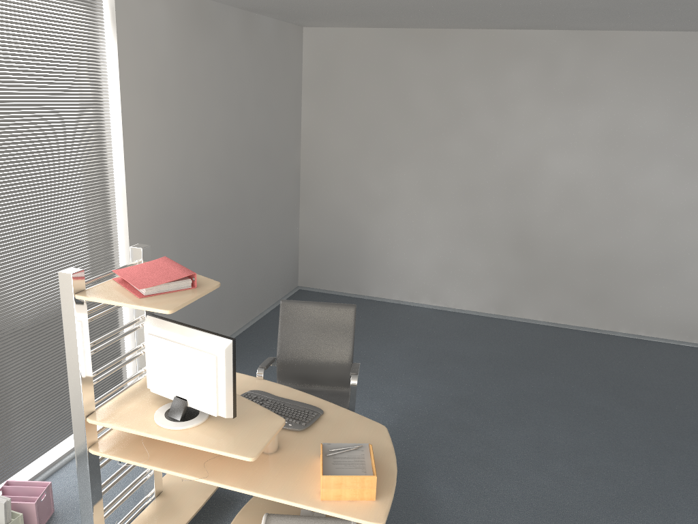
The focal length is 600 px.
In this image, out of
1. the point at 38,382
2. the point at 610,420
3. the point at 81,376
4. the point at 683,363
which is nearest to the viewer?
the point at 81,376

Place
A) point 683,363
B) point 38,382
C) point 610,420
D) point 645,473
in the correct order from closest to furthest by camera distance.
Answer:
point 38,382, point 645,473, point 610,420, point 683,363

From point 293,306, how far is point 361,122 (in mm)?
3382

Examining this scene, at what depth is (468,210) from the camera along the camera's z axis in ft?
21.4

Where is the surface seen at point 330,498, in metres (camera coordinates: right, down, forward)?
(-0.07, 0.97, 2.47)

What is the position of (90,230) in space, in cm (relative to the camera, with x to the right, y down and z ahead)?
(-168, -20, 392)

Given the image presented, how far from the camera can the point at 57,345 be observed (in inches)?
148

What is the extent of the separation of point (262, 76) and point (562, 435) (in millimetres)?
4120

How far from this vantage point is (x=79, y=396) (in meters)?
2.68

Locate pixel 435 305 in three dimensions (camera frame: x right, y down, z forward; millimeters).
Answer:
(991, 494, 6896)

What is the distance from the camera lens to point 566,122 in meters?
6.00

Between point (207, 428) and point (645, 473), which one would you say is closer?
point (207, 428)

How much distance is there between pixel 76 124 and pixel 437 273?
4.20 metres

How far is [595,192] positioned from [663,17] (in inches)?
72.4

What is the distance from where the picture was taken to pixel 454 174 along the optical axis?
6.47 meters

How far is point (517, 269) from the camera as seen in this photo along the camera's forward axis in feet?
21.4

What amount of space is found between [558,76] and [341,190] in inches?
101

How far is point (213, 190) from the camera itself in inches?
204

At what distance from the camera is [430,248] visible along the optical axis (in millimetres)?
6753

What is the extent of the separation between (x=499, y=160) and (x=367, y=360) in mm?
2532

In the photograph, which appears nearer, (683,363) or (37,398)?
(37,398)

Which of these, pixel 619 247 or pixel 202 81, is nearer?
pixel 202 81

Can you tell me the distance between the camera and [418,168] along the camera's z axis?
21.6 ft
